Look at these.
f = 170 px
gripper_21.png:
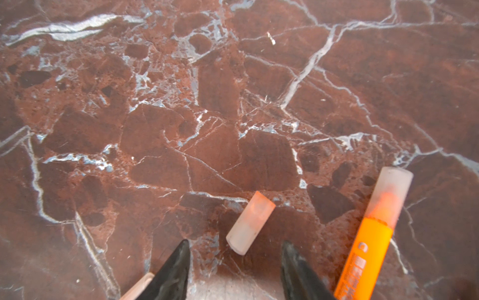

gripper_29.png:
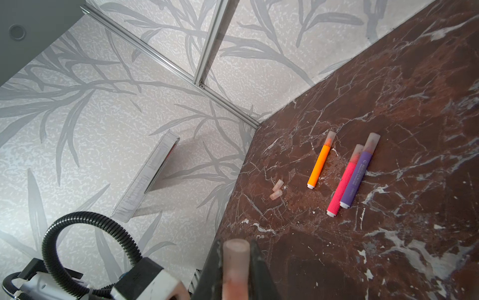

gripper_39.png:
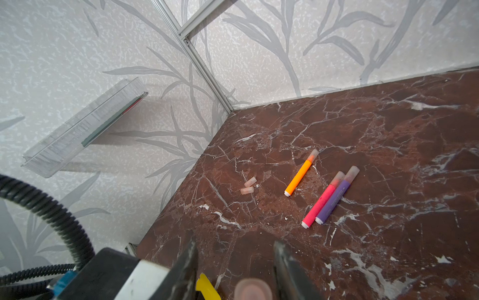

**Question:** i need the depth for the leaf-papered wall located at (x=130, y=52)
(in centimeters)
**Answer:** 62.5

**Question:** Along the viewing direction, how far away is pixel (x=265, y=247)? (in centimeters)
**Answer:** 35.7

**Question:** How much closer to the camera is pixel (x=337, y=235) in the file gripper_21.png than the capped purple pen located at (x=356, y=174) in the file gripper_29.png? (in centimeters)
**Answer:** 17.6

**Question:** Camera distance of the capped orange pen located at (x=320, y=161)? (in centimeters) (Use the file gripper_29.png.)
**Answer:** 37.8

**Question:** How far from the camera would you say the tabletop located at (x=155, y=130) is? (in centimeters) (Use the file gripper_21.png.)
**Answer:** 13.1

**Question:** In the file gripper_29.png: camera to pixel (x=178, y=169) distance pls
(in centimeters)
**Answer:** 78.5

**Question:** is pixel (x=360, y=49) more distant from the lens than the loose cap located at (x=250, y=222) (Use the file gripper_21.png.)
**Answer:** Yes.

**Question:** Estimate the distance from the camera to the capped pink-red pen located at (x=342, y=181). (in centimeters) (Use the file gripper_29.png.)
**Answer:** 30.5

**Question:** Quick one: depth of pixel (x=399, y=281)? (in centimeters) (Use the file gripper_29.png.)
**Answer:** 19.7

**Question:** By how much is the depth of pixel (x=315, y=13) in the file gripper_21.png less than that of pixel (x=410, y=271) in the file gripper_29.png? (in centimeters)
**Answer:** 5.0

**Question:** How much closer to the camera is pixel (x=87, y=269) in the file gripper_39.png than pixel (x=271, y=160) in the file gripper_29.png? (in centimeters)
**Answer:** 50.9

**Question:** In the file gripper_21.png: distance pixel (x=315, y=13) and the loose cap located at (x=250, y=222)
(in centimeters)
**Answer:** 16.6

